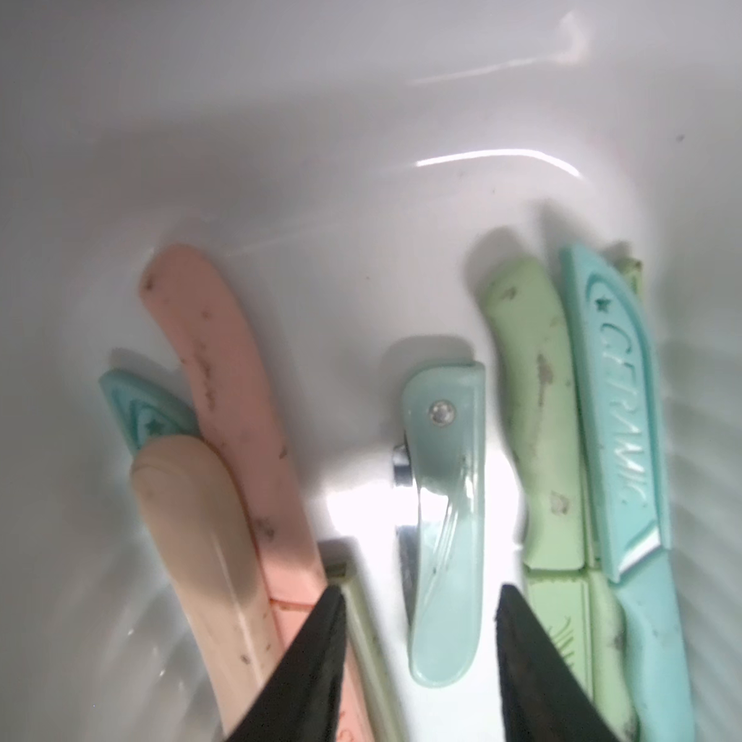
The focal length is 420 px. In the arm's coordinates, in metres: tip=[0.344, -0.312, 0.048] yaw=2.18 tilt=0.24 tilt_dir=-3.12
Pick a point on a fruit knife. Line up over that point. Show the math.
Fruit knife: at (444, 488)
Going straight down, the gripper lands at: (406, 532)
Gap right in the picture ≈ 0.011 m
Gap up in the picture ≈ 0.013 m
Picture right, in the arm's axes = (cos(yaw), sin(yaw)) = (cos(2.18), sin(2.18)) = (-0.572, 0.820)
Picture up, in the arm's axes = (-sin(yaw), cos(yaw)) = (-0.820, -0.572)
Move = gap right × picture right + gap up × picture up = 0.011 × (-0.572, 0.820) + 0.013 × (-0.820, -0.572) = (-0.017, 0.002) m
Goal = tip + move = (0.344, -0.312) + (-0.017, 0.002) = (0.327, -0.310) m
Distance to move = √((-0.017)² + 0.002²) = 0.017 m
Lined up before moving (within 0.02 m)? 0.017 < 0.02, so yes
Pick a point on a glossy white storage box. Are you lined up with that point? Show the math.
Glossy white storage box: at (80, 160)
Going straight down, the gripper lands at: (406, 532)
Gap right in the picture ≈ -0.068 m
Gap up in the picture ≈ 0.091 m
Picture right, in the arm's axes = (cos(yaw), sin(yaw)) = (cos(2.18), sin(2.18)) = (-0.572, 0.820)
Picture up, in the arm's axes = (-sin(yaw), cos(yaw)) = (-0.820, -0.572)
Move = gap right × picture right + gap up × picture up = -0.068 × (-0.572, 0.820) + 0.091 × (-0.820, -0.572) = (-0.036, -0.108) m
Goal = tip + move = (0.344, -0.312) + (-0.036, -0.108) = (0.308, -0.420) m
Distance to move = √((-0.036)² + (-0.108)²) = 0.114 m
Lined up (within 0.02 m)? 0.114 ≥ 0.02, so no
